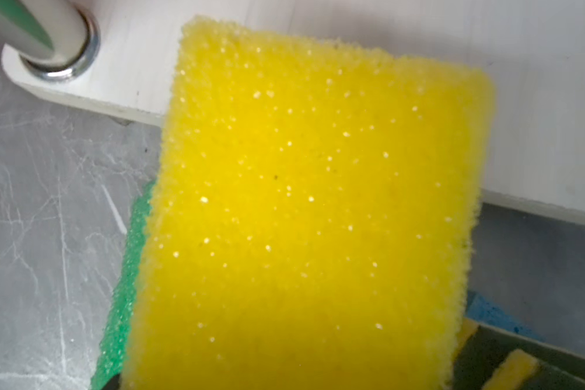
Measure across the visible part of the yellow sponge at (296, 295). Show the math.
Real size ~ 6.7 cm
Opposite edges: (140, 270), (459, 323)
Apparent size = sqrt((459 - 140)**2 + (323 - 270)**2) = 323 px
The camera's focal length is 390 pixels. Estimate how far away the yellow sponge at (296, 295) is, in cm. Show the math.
Depth = focal length * real size / apparent size = 390 * 6.7 / 323 = 8.1 cm
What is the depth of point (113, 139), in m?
0.212
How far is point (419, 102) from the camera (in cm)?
8.2
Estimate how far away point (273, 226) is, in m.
0.081
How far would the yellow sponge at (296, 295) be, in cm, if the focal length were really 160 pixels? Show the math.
Depth = focal length * real size / apparent size = 160 * 6.7 / 323 = 3.3 cm
